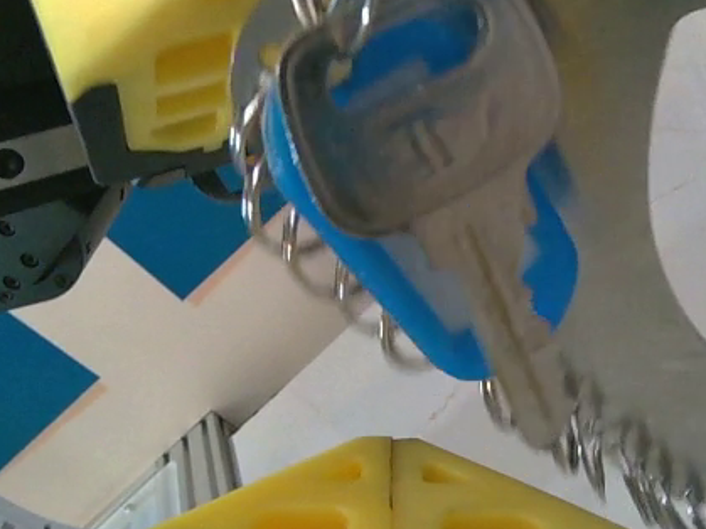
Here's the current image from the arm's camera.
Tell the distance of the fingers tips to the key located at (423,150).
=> approx 0.054 metres
